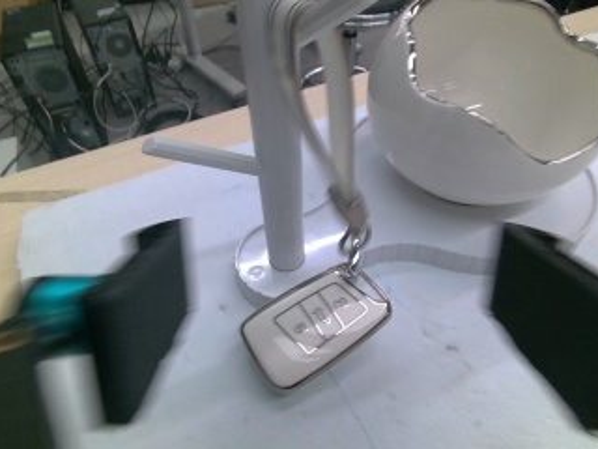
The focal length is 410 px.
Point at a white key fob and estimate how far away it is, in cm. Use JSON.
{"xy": [309, 328], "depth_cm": 18.9}
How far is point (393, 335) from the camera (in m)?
0.21
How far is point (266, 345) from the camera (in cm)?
18.5
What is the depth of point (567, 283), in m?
0.07
